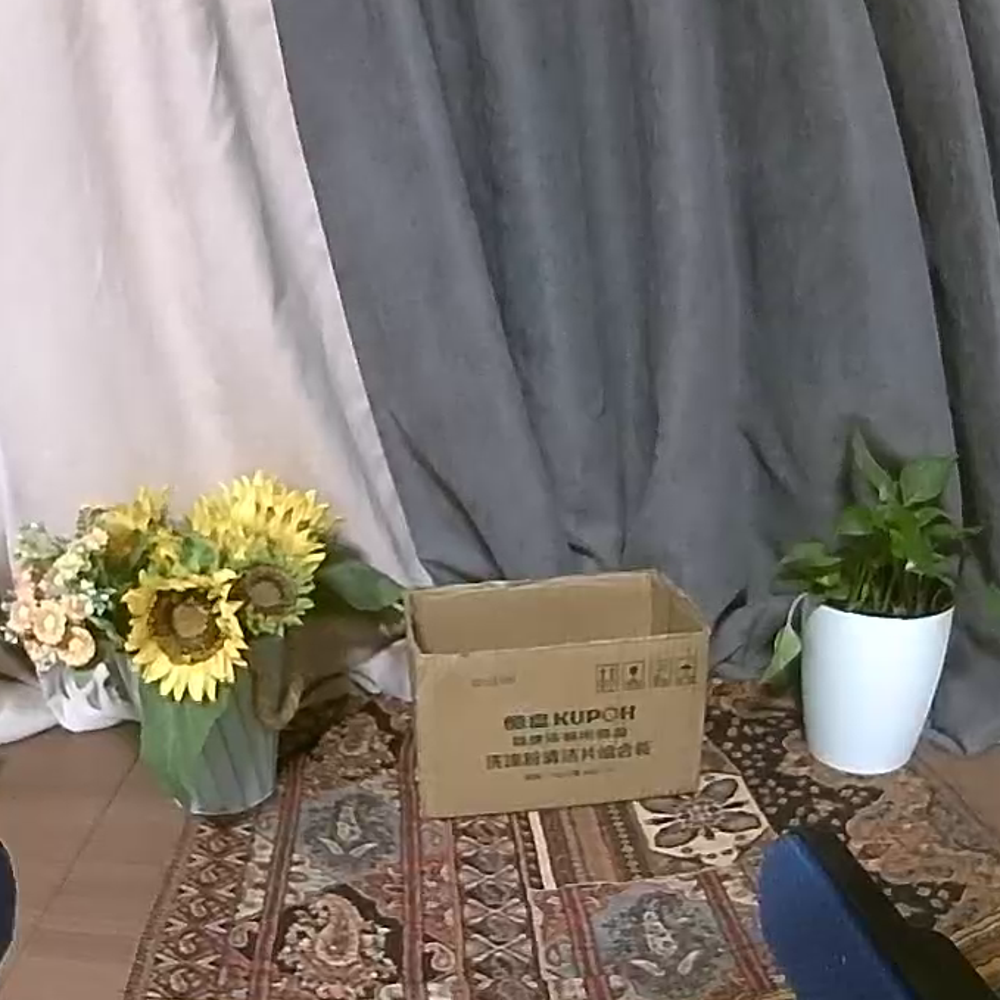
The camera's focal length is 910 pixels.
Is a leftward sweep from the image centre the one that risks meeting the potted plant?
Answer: No.
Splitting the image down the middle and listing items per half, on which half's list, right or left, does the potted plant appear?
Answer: Right.
